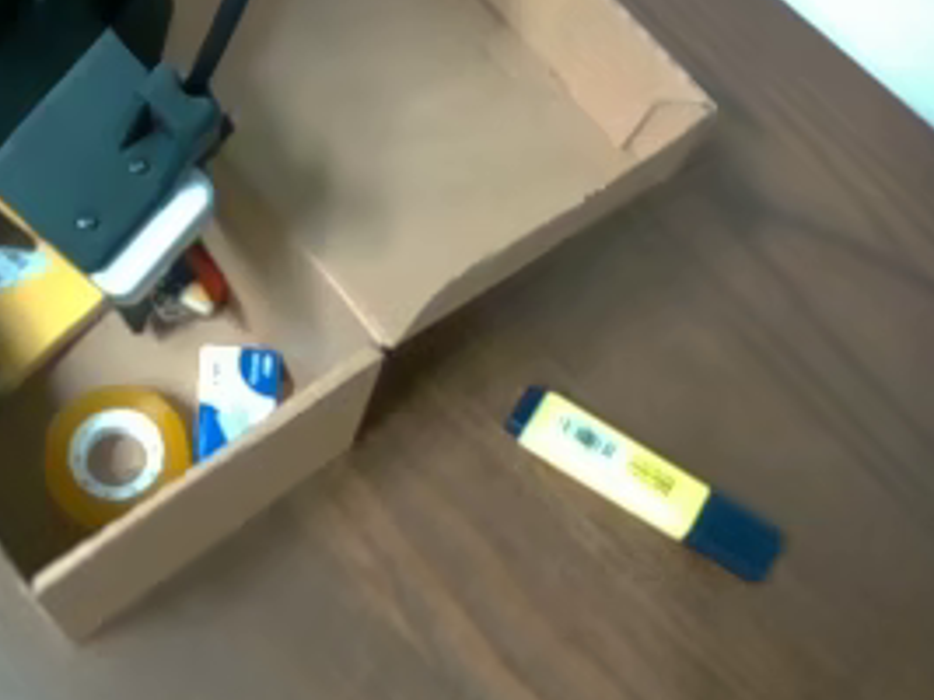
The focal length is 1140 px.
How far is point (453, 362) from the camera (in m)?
0.472
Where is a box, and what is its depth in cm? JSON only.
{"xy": [460, 103], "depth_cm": 40.5}
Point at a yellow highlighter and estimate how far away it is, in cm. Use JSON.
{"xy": [631, 477], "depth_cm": 44.7}
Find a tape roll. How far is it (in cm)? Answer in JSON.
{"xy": [120, 449], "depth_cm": 43.9}
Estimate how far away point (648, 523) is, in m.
0.457
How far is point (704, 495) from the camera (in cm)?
44.6
